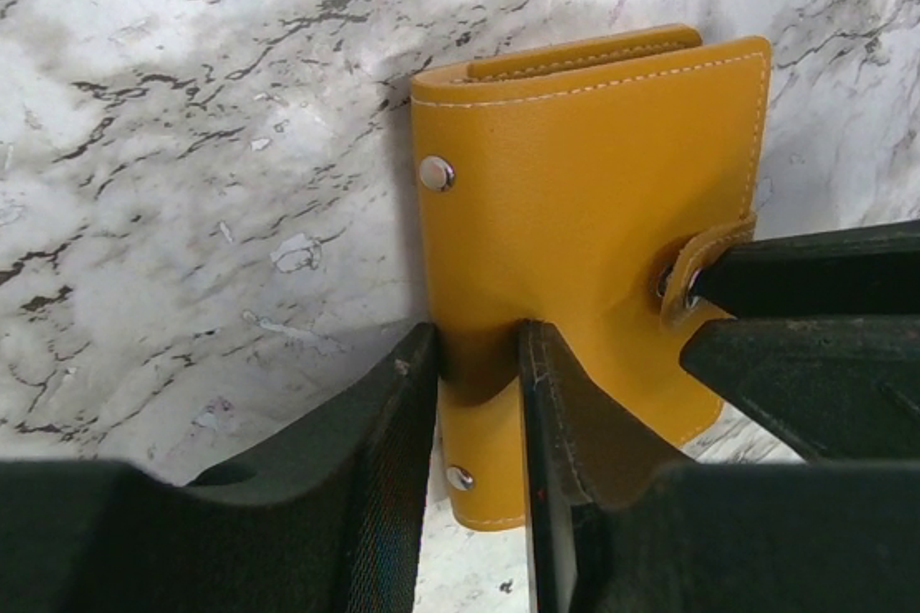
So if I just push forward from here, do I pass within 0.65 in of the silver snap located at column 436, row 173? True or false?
false
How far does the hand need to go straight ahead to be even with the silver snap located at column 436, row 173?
0.009 m
